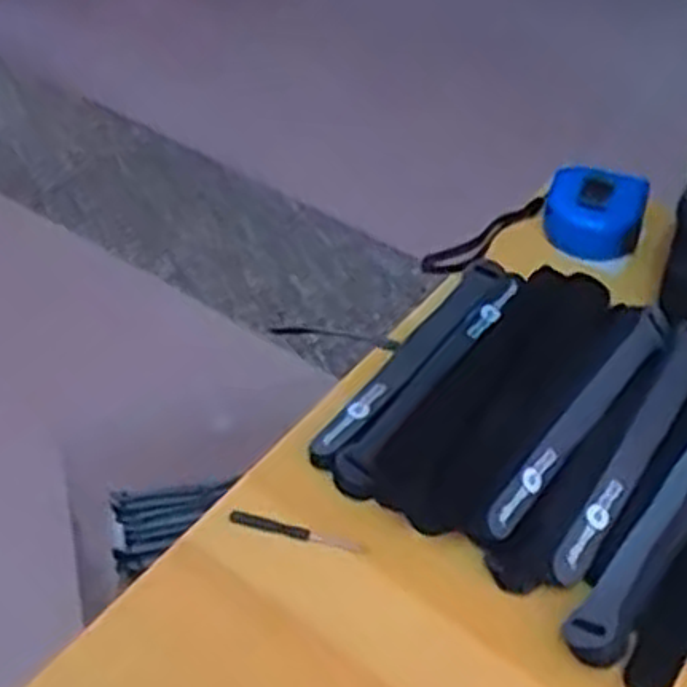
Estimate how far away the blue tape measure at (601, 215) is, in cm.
72.6
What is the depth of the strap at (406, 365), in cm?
64.7
